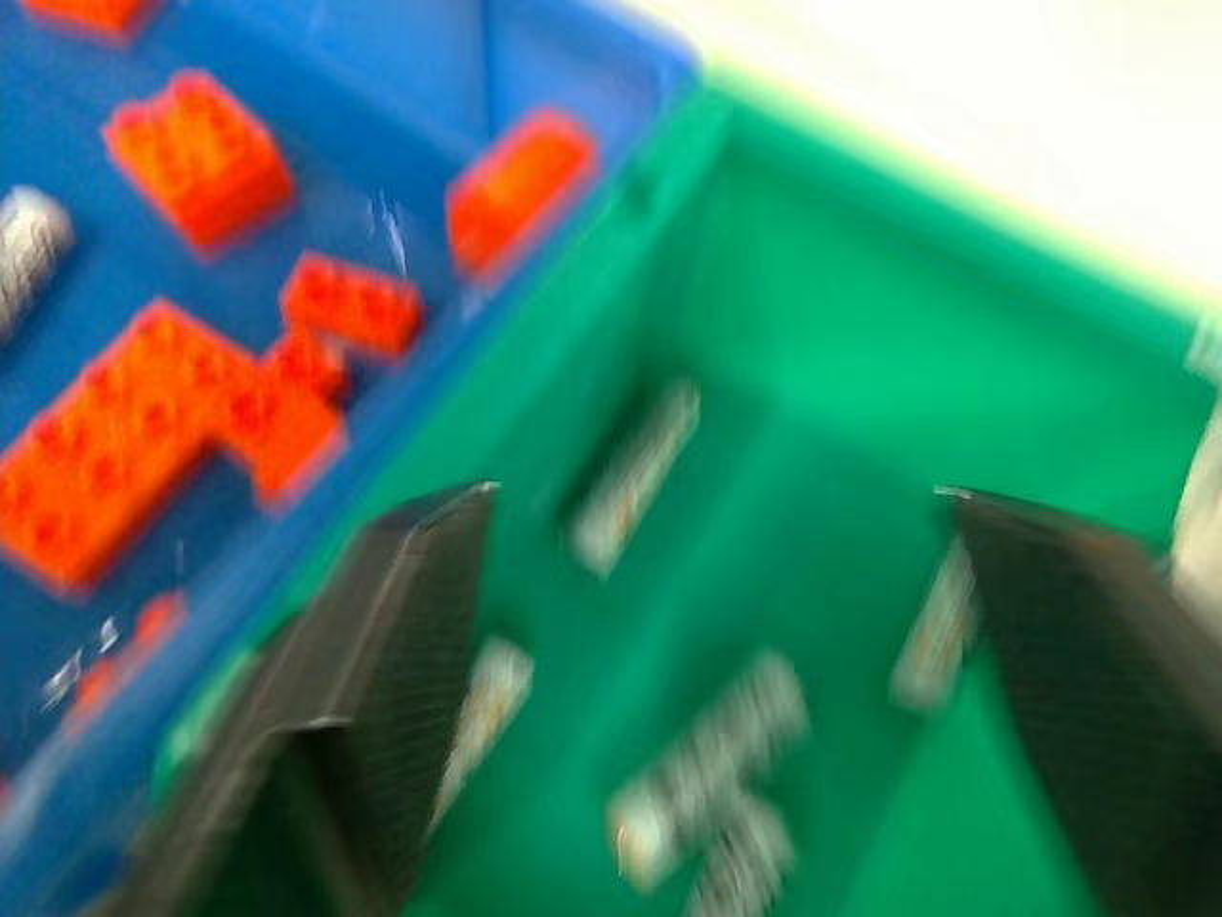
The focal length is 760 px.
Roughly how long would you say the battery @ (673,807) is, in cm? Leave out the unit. 5.8
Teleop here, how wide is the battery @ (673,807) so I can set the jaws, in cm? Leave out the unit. 1.8
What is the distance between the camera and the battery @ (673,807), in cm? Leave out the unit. 16.8
